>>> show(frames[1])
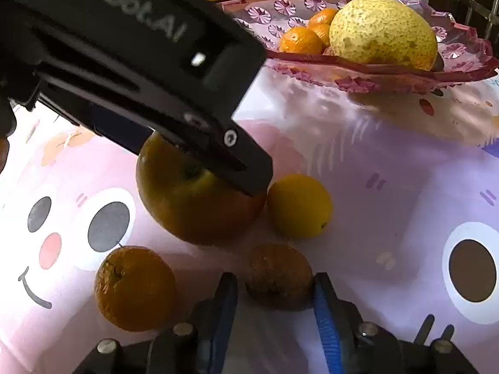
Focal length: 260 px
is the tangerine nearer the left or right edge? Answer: Left.
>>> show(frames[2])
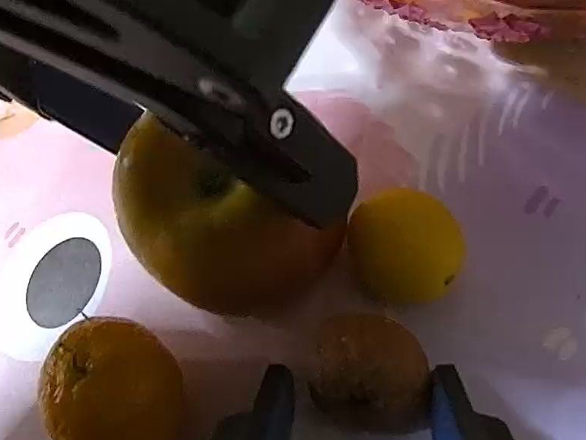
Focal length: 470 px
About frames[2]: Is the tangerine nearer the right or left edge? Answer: Left.
